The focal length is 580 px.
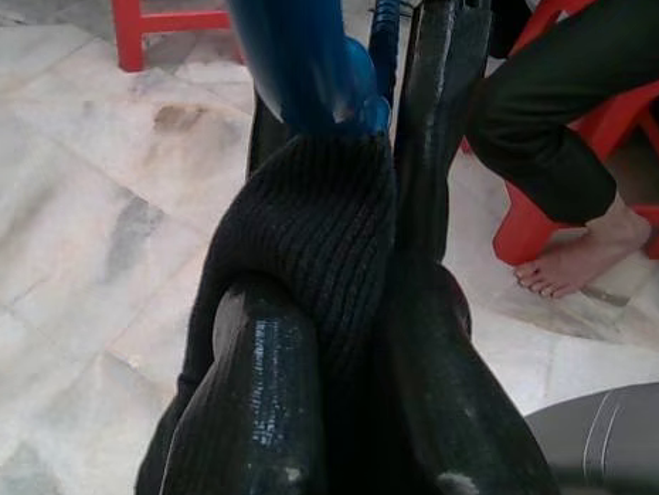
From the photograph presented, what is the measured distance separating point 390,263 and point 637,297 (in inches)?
45.63

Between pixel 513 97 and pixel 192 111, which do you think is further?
pixel 192 111

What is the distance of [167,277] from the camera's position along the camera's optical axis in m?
1.01

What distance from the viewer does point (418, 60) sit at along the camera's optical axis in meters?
0.12

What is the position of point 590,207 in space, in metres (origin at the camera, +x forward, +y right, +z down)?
(0.882, 0.387, -0.059)

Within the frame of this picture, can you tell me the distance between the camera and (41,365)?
0.90 meters

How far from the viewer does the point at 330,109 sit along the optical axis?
7.3cm

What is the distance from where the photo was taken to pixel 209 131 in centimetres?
122.7

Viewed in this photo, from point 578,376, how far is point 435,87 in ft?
3.26

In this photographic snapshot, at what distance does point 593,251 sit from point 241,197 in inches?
41.33

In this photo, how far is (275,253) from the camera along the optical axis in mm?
78

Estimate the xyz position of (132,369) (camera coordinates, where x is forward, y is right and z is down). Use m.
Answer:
(0.913, -0.321, 0.199)

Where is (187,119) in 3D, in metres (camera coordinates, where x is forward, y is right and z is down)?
(1.241, -0.309, -0.278)

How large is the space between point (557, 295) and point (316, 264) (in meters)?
1.09

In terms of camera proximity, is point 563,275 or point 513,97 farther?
point 563,275

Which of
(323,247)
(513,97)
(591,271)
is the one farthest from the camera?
(591,271)

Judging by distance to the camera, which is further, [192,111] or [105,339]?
[192,111]

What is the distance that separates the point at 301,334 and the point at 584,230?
3.608ft

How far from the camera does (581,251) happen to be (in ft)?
3.40

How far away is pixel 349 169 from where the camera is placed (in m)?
0.08

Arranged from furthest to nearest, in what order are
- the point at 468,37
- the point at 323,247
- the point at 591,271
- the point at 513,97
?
the point at 591,271 > the point at 513,97 > the point at 468,37 > the point at 323,247

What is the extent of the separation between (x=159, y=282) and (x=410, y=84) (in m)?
0.95

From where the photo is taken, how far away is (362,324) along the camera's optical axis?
7.4 cm
